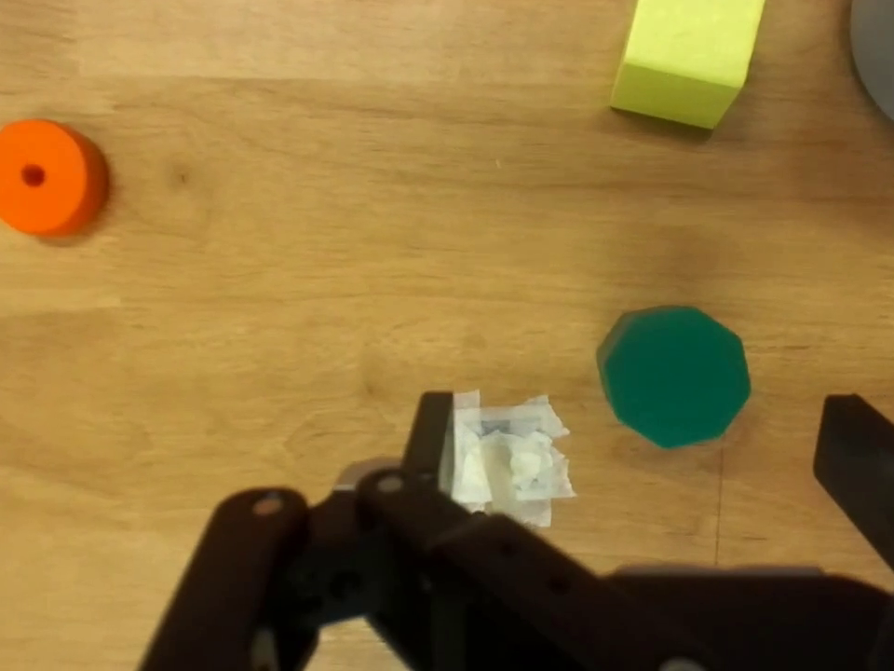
**Judging by the image, how wide do you think the green block @ 676,377 is?**
38 mm

**Need depth of the green block @ 676,377 from the camera.**
180 mm

